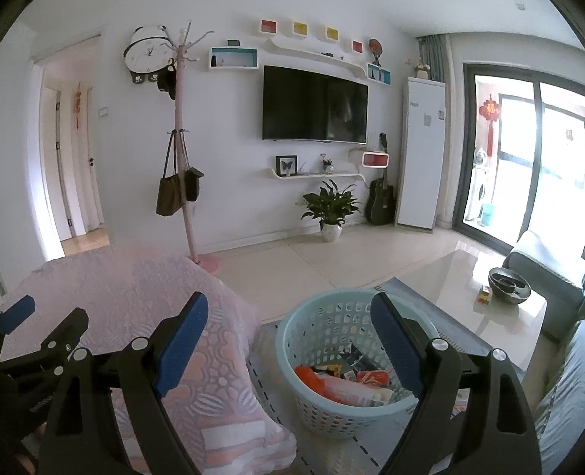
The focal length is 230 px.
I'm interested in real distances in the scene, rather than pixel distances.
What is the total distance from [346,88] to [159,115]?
1628 mm

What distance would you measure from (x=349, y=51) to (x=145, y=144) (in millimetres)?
2021

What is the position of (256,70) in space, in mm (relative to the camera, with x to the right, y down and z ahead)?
(-281, -1301, 1481)

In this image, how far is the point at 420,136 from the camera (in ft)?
6.771

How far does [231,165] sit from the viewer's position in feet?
5.634

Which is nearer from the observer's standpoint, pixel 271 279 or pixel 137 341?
pixel 137 341

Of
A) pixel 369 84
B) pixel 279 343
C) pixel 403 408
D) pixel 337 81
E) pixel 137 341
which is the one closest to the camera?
pixel 137 341

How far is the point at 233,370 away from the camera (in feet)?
0.644

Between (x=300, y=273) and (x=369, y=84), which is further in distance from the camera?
(x=369, y=84)

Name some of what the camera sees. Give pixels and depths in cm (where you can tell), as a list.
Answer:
- brown bag [169,196]: 132.6 cm
- dark television [314,105]: 177.0 cm
- dark bowl [509,286]
- tall white cabinet [421,153]: 212.9 cm
- round clock [145,54]
- pink coat stand [179,109]: 121.3 cm

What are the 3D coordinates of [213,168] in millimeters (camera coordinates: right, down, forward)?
(-602, -526, 1662)

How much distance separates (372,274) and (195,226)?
1.419 meters

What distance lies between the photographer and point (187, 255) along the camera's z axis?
1796 mm

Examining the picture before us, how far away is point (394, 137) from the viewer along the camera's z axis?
2.354 metres

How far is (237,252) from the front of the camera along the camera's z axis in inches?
75.36

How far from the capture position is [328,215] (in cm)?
200.6

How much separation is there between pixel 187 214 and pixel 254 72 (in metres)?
1.204

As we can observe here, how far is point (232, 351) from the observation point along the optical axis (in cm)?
21.8
